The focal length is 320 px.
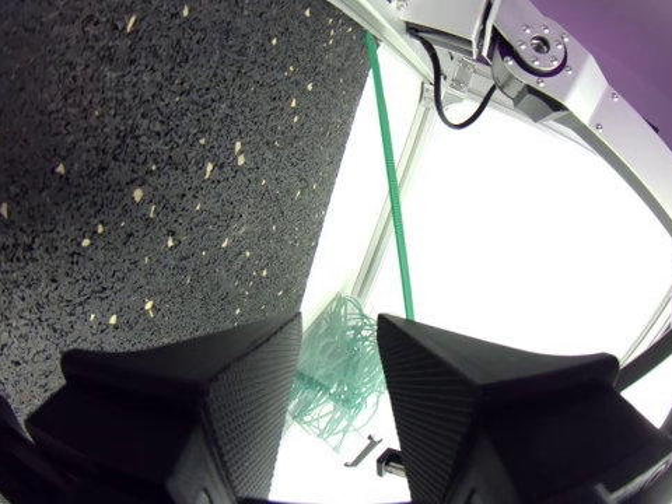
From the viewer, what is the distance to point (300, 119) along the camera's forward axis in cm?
18.6

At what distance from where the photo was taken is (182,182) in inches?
4.84

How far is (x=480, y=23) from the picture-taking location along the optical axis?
0.514 ft

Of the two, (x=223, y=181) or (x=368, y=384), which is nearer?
(x=223, y=181)

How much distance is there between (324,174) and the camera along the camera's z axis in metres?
0.26

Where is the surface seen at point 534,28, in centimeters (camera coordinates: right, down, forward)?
(12.7, -14.2, 13.7)

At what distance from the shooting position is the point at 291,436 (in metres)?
0.62

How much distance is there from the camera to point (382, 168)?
19.94 inches

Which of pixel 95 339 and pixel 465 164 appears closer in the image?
pixel 95 339

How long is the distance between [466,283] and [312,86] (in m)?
0.61

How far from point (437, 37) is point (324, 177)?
150 mm

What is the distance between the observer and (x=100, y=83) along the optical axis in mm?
66

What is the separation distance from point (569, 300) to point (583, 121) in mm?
603

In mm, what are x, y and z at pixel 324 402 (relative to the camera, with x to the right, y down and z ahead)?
(-18, 222, 433)

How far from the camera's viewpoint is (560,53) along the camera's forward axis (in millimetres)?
136

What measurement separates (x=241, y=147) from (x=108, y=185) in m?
0.07

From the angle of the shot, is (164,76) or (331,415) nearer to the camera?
(164,76)

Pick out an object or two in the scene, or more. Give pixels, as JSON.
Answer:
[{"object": "tie", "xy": [389, 167]}]
